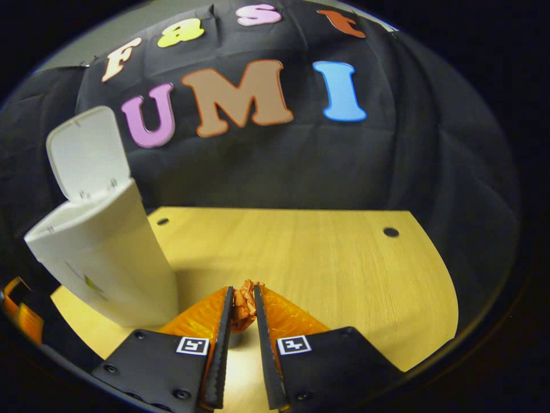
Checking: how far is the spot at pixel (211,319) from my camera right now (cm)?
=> Around 8.1 centimeters.
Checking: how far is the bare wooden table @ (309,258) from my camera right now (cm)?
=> Around 42.6 centimeters.
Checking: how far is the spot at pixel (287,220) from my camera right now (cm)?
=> Around 59.2 centimeters.
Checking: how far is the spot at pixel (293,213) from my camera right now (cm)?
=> Around 63.7 centimeters.
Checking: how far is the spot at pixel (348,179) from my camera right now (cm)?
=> Around 64.8 centimeters.
